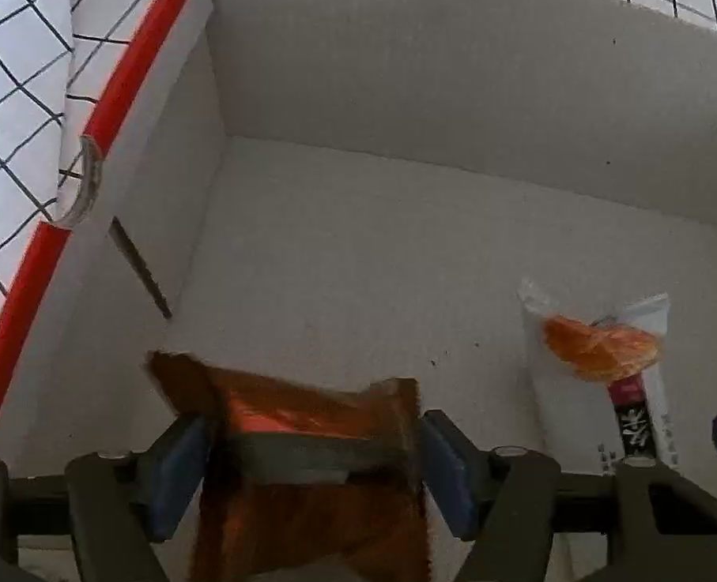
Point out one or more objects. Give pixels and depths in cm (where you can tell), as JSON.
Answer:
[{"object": "grey cardboard box", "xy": [478, 58], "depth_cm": 21.1}, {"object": "shiny orange snack packet", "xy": [320, 413]}]

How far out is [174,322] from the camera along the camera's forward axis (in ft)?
0.761

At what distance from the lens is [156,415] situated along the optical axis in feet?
0.714

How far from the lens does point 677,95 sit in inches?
7.92

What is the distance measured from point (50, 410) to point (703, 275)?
27.5cm

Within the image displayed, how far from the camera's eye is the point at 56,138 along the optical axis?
26.9 centimetres

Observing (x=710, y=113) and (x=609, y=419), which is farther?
(x=710, y=113)

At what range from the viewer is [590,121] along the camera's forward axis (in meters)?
0.225

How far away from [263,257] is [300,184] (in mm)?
39

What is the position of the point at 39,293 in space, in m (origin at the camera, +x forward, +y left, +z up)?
(0.130, 0.078, -0.001)

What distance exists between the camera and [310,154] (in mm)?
267

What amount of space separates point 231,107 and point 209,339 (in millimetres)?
103

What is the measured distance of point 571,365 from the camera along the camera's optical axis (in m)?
0.191

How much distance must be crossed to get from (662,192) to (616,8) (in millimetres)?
103

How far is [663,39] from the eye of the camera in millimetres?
183

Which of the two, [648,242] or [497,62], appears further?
[648,242]

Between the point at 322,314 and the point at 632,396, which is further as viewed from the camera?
the point at 322,314

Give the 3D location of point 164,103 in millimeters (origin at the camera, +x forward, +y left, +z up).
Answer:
(177, 62, 60)
